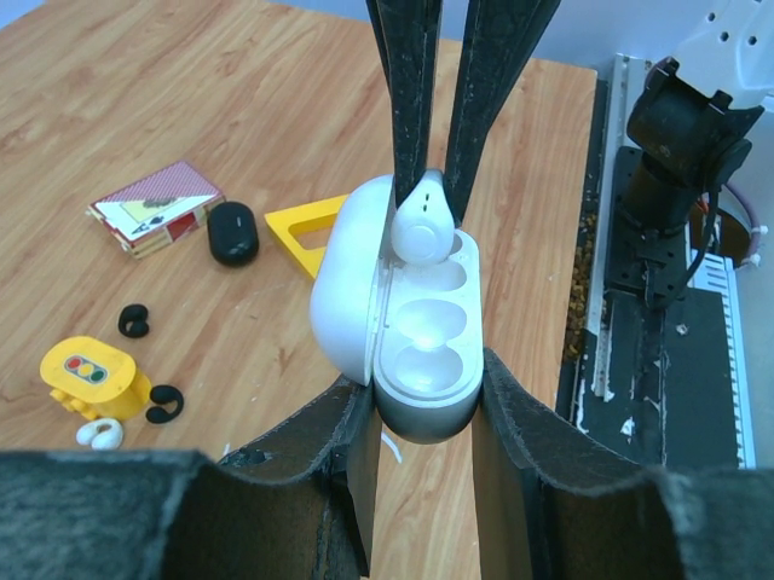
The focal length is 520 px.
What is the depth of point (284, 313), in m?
0.414
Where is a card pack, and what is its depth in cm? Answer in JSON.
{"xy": [156, 206], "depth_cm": 44.2}
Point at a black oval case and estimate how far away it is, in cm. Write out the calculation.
Location: (232, 231)
Endpoints: (209, 237), (257, 230)
Span in the image = √((257 − 209)² + (237 − 230)²) = 49 px
Real span ≈ 3.8 cm
Depth = focal length × real span / span in the image = 520 × 3.8 / 49 = 40.3 cm
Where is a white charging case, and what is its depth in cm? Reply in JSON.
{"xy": [427, 351], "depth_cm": 11.4}
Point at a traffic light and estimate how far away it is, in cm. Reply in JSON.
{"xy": [93, 373], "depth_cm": 33.5}
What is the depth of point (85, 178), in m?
0.483
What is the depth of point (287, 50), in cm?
64.0
